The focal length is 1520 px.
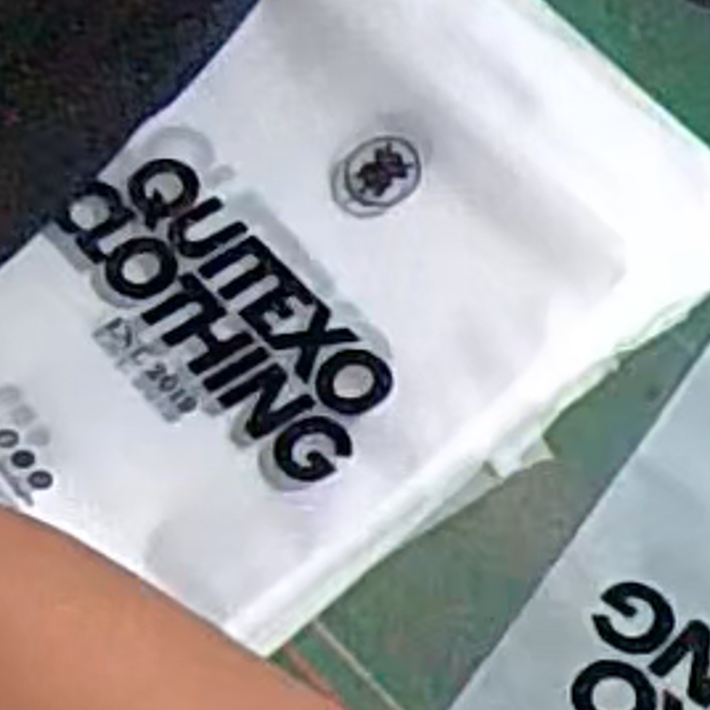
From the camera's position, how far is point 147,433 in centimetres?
68.0

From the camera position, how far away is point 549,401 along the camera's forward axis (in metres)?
0.671

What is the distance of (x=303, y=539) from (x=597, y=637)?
0.427ft

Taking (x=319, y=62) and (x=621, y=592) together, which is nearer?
(x=621, y=592)

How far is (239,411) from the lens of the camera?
0.684m

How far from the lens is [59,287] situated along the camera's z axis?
2.344 feet

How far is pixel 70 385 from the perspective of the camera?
27.21 inches

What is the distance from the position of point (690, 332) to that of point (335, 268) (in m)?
0.166

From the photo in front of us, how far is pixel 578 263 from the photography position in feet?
2.224

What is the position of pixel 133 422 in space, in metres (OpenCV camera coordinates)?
(-0.100, 0.030, 0.682)

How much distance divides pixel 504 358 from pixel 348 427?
2.95 inches

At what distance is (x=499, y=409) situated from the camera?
667 mm

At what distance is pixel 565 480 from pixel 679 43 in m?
0.254

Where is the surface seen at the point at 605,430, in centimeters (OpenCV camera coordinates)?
(11.2, 3.4, 69.4)

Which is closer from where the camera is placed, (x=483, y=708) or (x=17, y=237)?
(x=483, y=708)

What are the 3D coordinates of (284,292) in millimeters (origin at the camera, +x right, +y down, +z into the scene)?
(-33, -29, 703)

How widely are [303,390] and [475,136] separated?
5.77 inches

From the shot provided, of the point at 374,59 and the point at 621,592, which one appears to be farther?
the point at 374,59

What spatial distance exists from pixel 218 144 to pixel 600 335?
21.0 cm

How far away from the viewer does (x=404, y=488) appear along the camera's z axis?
2.165ft

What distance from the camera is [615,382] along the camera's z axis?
0.703 metres
